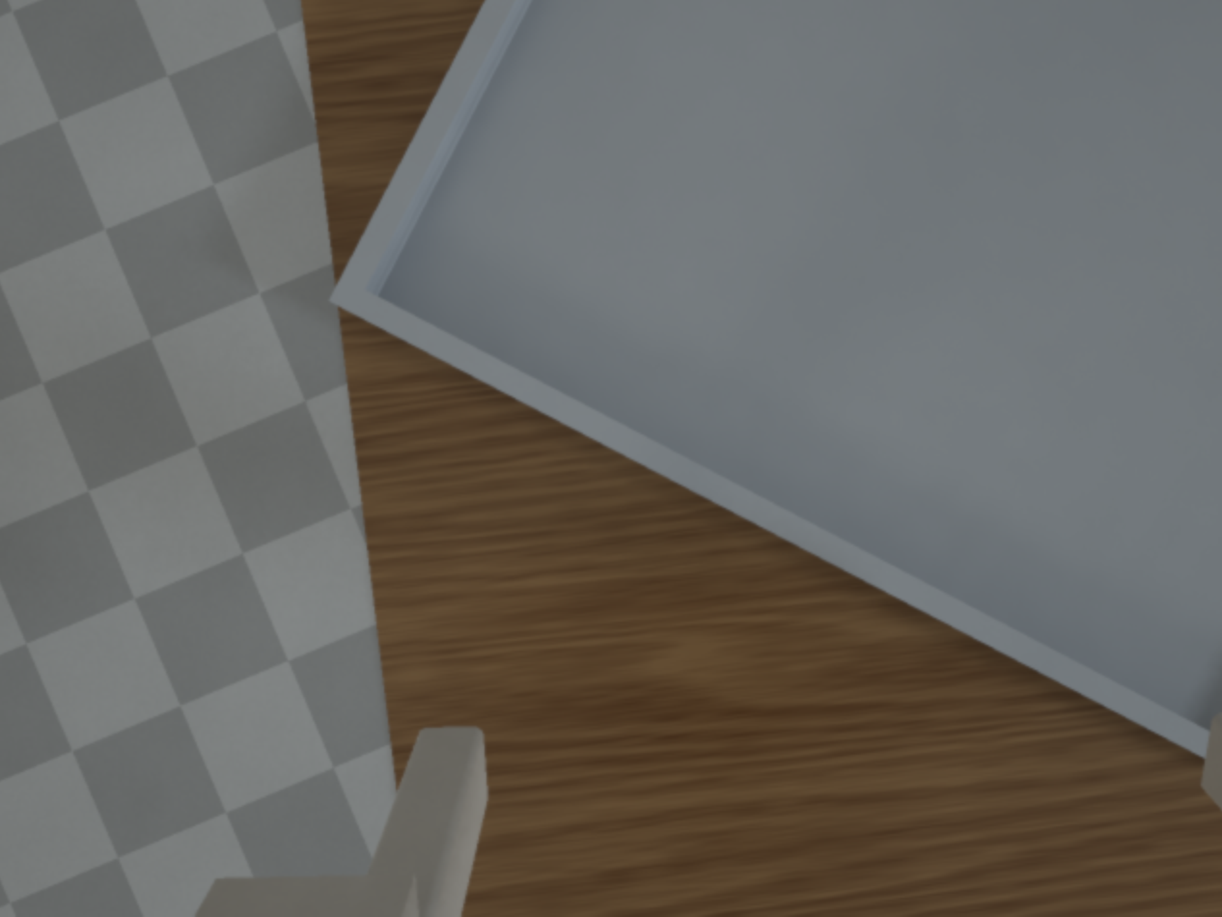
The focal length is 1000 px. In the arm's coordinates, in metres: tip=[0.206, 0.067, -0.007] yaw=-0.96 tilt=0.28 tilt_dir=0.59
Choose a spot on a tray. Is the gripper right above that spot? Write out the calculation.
Tray: at (991, 300)
Going straight down, the gripper lands at: (801, 690)
Error right in the picture ≈ 0.031 m
Error up in the picture ≈ 0.063 m
Picture right, in the arm's axes = (cos(yaw), sin(yaw)) = (cos(-0.96), sin(-0.96)) = (0.574, -0.819)
Picture up, in the arm's axes = (-sin(yaw), cos(yaw)) = (0.819, 0.574)
Move = error right × picture right + error up × picture up = 0.031 × (0.574, -0.819) + 0.063 × (0.819, 0.574) = (0.069, 0.011) m
Target = tip + move = (0.206, 0.067) + (0.069, 0.011) = (0.275, 0.078) m
Length of the move = √(0.069² + 0.011²) = 0.070 m
Lined up (within 0.02 m)? 0.070 ≥ 0.02, so no
